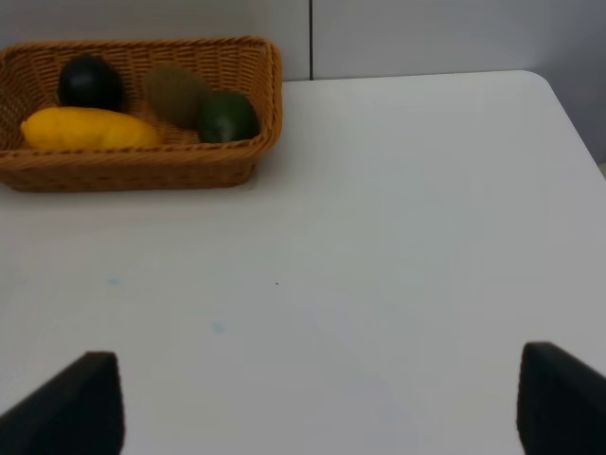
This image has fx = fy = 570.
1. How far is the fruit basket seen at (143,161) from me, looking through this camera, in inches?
18.0 inches or so.
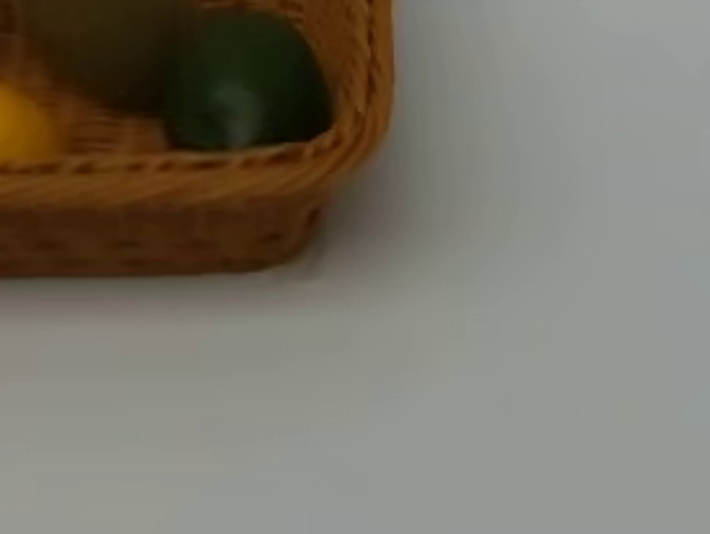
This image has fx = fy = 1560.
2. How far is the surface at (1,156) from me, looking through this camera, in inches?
19.9 inches or so.
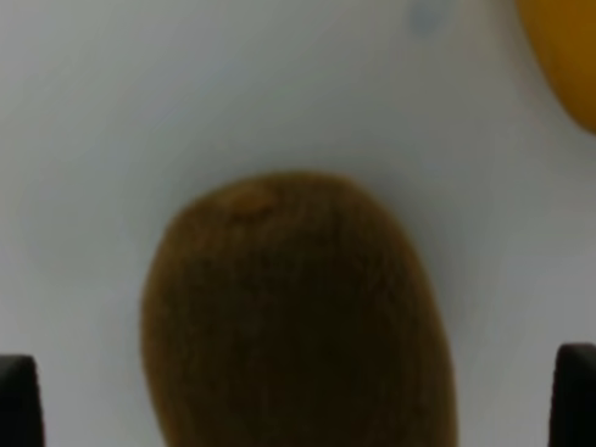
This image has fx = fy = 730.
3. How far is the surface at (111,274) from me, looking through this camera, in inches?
6.6 inches or so.
